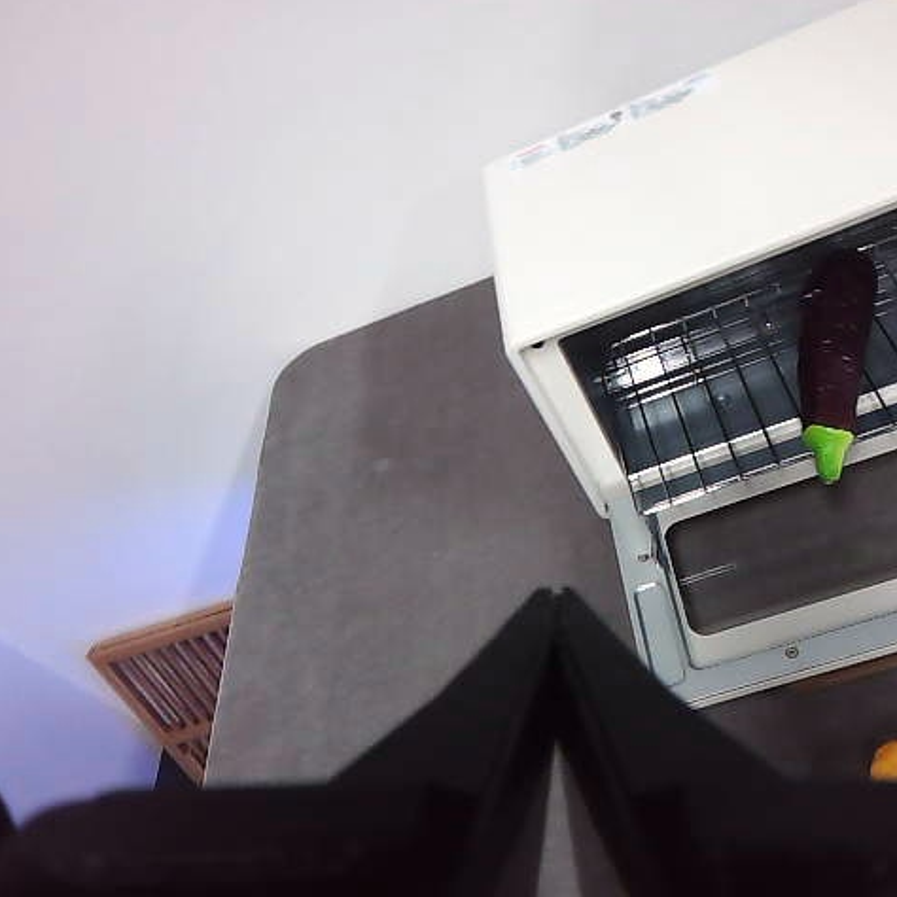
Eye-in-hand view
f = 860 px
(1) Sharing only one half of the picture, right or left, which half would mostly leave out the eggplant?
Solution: Left.
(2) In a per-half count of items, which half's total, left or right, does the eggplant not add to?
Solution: Left.
